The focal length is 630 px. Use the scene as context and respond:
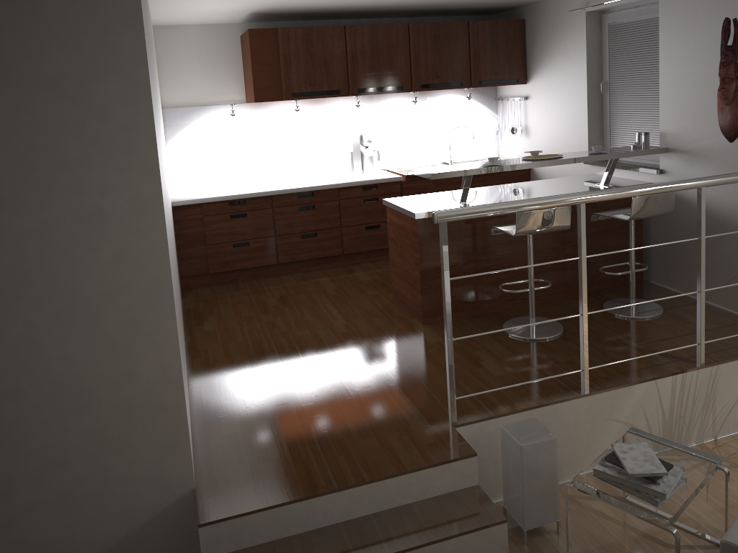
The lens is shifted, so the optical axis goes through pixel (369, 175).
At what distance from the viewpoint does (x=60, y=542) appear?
254 centimetres

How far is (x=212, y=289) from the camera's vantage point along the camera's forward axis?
18.0 feet

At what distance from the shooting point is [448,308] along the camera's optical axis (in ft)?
9.77

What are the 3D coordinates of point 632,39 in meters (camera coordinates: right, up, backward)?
(2.11, 1.09, -5.04)

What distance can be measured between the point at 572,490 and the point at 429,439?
0.88 meters

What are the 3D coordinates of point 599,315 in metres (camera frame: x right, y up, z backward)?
(1.58, -0.96, -4.31)

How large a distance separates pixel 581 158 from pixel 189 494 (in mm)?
3188

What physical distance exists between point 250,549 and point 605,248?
3.31 metres

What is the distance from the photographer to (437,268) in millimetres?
4346

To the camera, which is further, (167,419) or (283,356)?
(283,356)

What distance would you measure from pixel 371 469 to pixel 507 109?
4600 millimetres

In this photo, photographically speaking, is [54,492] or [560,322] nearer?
[54,492]

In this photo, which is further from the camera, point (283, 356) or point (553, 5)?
point (553, 5)

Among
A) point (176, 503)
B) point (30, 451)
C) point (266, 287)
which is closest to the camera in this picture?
point (30, 451)

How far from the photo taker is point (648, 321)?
13.6ft

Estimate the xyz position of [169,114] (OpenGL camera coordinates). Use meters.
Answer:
(-1.87, 0.58, -5.91)

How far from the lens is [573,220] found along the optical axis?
183 inches

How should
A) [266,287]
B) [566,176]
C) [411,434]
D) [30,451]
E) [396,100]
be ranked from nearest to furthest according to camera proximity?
[30,451]
[411,434]
[266,287]
[566,176]
[396,100]

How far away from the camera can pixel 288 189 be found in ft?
18.6

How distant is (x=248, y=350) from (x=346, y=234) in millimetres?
1965

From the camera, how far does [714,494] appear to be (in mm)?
3102

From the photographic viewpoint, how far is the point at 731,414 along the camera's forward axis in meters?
3.58

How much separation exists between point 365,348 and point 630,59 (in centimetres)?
314
